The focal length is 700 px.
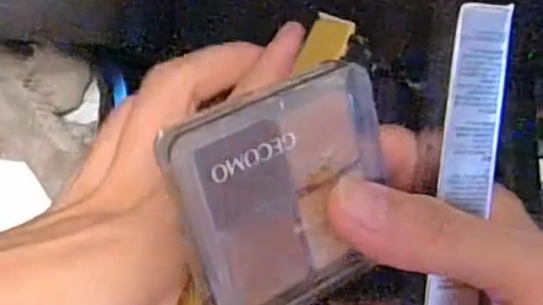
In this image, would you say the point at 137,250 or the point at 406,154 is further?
the point at 406,154

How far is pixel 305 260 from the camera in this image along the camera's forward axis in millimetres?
194

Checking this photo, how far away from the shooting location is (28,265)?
0.18 meters

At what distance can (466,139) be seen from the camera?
0.20m

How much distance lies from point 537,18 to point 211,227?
0.47 metres

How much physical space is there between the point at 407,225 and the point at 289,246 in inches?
1.27

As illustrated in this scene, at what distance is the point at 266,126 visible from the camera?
17.7 centimetres

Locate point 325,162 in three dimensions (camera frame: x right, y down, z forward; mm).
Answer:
(15, 3, 192)

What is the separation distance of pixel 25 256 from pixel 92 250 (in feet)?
0.06

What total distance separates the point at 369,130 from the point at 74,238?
0.09 metres

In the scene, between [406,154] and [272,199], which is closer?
[272,199]

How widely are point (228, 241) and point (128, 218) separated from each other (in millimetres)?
32

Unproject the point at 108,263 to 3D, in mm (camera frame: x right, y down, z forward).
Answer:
(-43, 29, 185)

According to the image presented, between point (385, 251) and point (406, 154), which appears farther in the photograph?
point (406, 154)

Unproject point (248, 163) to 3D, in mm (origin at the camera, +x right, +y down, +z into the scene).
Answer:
(-6, 3, 175)

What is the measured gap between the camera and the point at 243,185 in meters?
0.18

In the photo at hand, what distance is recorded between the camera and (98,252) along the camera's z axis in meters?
0.19

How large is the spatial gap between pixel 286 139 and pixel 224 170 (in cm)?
1.9

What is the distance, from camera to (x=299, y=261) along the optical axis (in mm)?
193

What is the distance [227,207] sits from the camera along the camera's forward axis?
7.07 inches

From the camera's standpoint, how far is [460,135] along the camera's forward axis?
20.0cm
